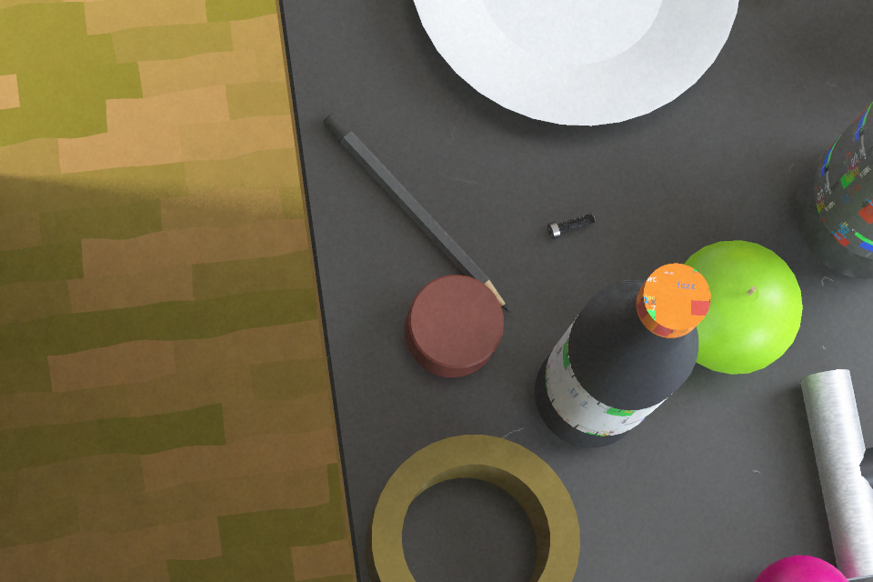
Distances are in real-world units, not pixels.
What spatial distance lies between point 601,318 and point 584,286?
17.1 cm

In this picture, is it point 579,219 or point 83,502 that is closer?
point 579,219

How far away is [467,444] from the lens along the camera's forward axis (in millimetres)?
1114

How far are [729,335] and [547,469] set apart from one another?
0.118 meters

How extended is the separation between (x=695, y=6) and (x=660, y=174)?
98mm

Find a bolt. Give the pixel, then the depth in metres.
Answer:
(569, 225), 1.189 metres

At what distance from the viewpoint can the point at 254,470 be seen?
1935 mm

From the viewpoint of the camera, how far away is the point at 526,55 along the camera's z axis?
3.972 feet

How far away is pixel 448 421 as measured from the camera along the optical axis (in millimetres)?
1164

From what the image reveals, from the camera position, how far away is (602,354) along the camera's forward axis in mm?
1019

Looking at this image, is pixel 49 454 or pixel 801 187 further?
pixel 49 454

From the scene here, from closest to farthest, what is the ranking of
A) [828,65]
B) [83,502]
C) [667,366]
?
[667,366], [828,65], [83,502]

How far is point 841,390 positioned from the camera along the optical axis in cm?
116.2

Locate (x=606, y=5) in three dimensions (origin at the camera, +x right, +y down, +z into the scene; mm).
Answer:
(96, -161, 1224)

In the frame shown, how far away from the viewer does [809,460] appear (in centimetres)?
117.9

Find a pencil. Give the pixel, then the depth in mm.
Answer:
(407, 203), 1181 mm

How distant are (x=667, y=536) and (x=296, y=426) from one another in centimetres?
82.4

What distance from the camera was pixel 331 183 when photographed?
3.899 ft

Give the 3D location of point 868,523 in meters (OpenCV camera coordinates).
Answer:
(0.228, 0.123, 1.147)
